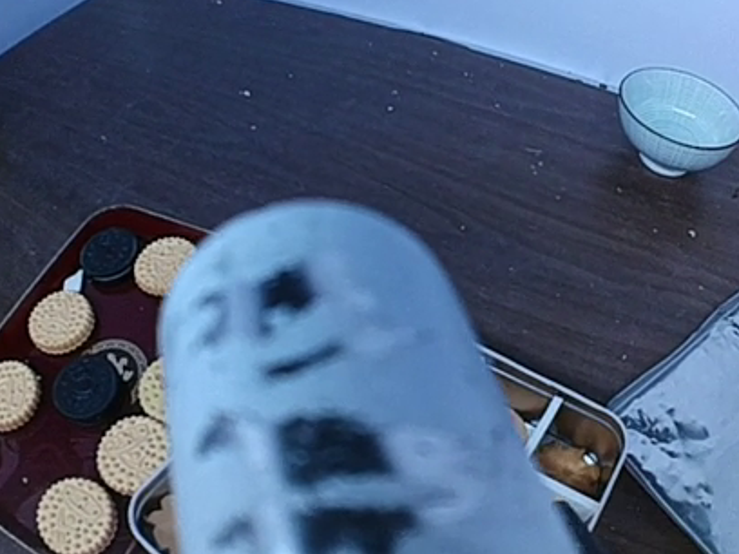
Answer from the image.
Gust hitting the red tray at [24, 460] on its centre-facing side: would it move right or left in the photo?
Left.
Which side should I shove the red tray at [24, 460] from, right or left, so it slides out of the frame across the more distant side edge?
Left.
